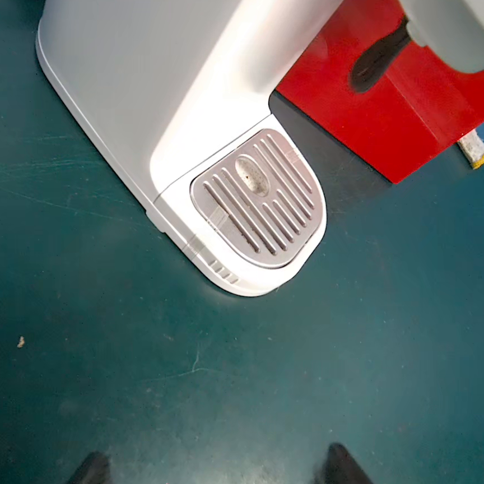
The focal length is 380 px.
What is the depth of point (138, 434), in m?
0.16
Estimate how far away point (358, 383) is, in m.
0.23
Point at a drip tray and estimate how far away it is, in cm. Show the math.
Location: (257, 196)
Edges: (228, 154), (299, 250)
Size in the image = √((299 - 228)² + (250 - 154)²) = 119 px
True size ≈ 6.7 cm
Depth = focal length · true size / size in the image = 380 · 6.7 / 119 = 21.4 cm
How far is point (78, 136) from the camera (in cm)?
19.5
